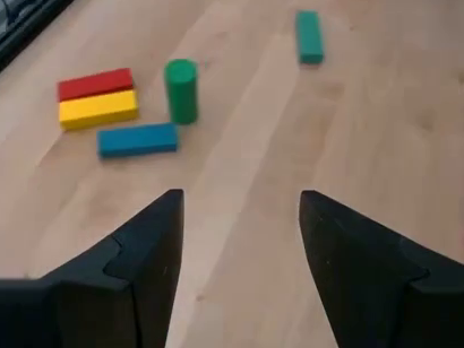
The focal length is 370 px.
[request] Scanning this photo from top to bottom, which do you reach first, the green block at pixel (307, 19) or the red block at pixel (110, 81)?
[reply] the green block
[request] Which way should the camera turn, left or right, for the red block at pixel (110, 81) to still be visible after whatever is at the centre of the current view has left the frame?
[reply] left
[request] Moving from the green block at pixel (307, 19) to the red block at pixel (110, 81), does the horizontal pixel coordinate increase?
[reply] no
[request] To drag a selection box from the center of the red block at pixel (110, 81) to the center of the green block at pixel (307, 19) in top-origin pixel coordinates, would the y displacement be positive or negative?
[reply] negative
